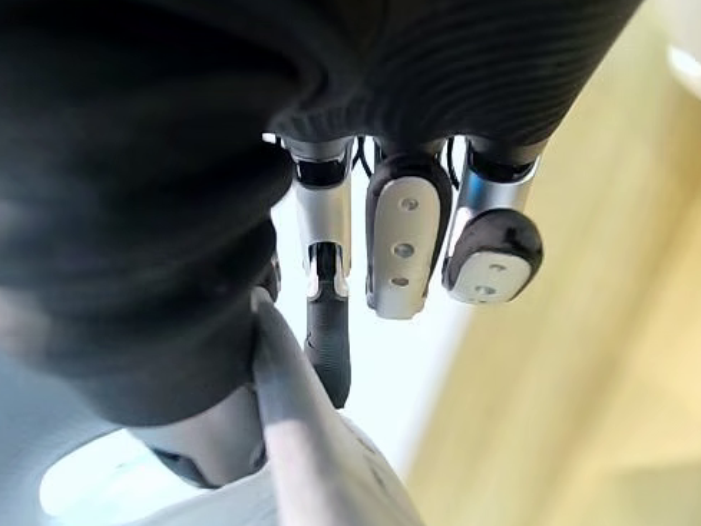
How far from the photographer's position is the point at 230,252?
62 mm

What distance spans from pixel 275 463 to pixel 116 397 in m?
0.028

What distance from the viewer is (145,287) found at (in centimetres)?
5.6

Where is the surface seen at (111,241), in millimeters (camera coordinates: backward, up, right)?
(-49, 2, -26)

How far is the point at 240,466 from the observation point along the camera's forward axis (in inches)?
3.42

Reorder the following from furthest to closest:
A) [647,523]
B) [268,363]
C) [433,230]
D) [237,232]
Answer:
1. [647,523]
2. [433,230]
3. [268,363]
4. [237,232]

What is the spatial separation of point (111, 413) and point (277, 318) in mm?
32

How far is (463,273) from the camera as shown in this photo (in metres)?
0.116

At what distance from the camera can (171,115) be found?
4.5 cm

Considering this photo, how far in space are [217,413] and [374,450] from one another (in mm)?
35

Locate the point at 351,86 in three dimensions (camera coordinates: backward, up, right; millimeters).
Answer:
(-63, 25, 0)

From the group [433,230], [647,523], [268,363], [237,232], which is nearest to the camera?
[237,232]

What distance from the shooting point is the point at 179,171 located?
49 mm

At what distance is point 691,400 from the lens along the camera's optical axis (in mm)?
167

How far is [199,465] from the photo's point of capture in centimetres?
8.5

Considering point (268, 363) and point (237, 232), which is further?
point (268, 363)

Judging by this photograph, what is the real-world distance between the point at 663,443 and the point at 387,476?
152mm

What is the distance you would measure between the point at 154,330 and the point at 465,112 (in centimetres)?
6.0

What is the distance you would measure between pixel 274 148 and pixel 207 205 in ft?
0.041

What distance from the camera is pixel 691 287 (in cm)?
17.7

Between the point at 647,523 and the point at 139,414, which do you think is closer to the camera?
the point at 139,414

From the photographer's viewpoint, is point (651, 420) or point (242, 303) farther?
point (651, 420)

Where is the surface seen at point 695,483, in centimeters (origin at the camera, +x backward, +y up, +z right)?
(-15.8, -8.4, 13.1)
